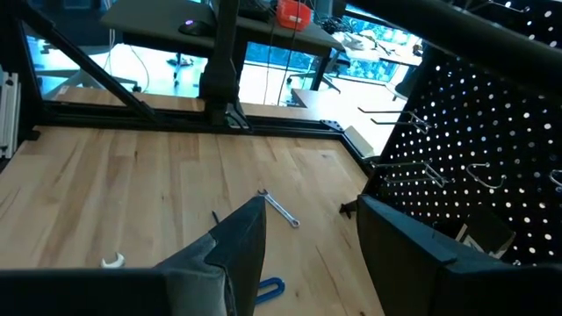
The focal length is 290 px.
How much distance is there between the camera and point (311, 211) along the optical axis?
565 mm

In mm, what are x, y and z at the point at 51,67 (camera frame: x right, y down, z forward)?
(-1462, -566, 1749)

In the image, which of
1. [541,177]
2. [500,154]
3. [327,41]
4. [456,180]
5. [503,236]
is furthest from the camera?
[327,41]

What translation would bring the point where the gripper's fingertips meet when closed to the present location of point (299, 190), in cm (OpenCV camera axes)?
(1.6, 5.1, 49.9)

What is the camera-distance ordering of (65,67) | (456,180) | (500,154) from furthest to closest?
1. (65,67)
2. (456,180)
3. (500,154)

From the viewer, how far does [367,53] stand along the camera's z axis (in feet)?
7.217

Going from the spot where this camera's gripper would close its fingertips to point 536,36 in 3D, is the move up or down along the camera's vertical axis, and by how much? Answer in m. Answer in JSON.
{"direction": "up", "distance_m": 0.160}

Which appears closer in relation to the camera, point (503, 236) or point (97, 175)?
point (503, 236)

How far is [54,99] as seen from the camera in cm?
63.6

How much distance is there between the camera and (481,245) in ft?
0.952

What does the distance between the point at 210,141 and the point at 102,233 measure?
1.019 ft

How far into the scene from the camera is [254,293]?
85 millimetres

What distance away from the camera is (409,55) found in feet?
8.223

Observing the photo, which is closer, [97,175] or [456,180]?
[456,180]

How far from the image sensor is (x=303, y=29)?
1014 millimetres

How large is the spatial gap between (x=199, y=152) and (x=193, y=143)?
0.118 feet

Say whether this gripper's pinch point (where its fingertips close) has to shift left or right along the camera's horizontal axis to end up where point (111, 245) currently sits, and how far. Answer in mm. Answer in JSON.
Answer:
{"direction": "left", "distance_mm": 261}

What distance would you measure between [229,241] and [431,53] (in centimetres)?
49.5

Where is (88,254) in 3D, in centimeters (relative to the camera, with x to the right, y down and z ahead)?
(-27.1, 13.2, 38.4)

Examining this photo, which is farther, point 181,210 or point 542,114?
point 181,210

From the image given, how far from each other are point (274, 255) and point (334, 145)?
430 mm

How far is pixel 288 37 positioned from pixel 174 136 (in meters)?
0.539

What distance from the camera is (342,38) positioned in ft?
7.231

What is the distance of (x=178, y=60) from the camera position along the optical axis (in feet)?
9.642

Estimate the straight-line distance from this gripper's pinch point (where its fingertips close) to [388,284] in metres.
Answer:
0.039

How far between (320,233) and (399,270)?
46.6 centimetres

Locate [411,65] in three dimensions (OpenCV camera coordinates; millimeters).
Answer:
(1034, -770, 2346)
